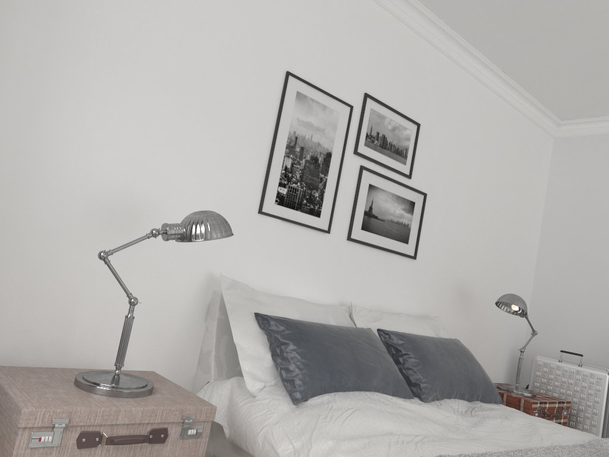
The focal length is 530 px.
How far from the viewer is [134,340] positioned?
2.42 metres

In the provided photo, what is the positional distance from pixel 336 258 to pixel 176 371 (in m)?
1.19

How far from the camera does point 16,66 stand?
6.73 feet

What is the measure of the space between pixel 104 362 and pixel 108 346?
7 centimetres

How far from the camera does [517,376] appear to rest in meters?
3.88

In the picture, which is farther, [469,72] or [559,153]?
[559,153]

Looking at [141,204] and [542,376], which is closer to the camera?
[141,204]

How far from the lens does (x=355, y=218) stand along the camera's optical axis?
11.0 feet

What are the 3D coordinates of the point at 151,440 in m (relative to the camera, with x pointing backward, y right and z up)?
(-1.72, -0.50, -0.69)

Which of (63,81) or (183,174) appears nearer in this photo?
(63,81)

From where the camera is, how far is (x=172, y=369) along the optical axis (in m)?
2.55

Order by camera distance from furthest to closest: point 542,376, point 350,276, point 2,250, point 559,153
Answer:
point 559,153 → point 542,376 → point 350,276 → point 2,250

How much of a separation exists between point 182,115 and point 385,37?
162 centimetres

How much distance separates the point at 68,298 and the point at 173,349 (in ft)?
1.88

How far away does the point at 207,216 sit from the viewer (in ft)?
6.58

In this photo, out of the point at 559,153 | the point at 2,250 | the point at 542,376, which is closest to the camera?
the point at 2,250

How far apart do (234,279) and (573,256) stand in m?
3.53

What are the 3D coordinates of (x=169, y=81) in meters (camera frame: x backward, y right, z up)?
(-2.47, -0.63, 0.69)

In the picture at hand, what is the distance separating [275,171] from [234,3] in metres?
0.88

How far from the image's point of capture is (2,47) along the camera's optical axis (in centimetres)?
202

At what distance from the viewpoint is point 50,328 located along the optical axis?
2178 mm

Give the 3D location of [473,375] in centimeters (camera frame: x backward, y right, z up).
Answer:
(-310, 99, -87)

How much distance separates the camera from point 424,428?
224 cm
